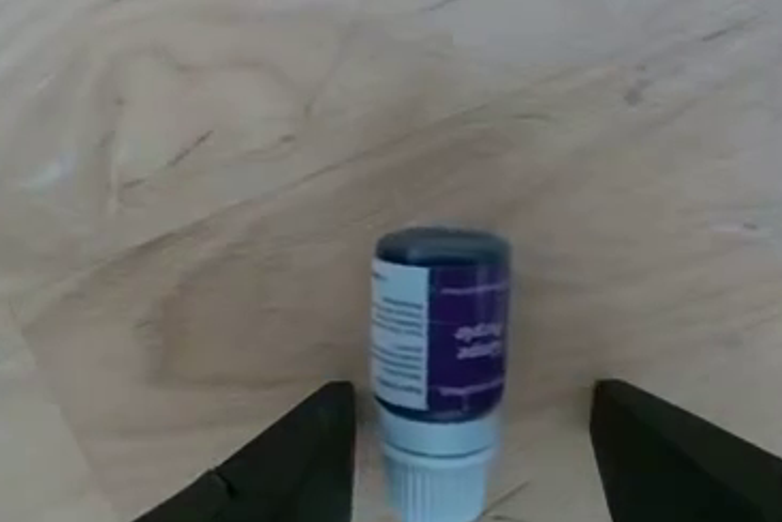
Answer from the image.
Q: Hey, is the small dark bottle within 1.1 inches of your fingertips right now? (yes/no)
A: yes
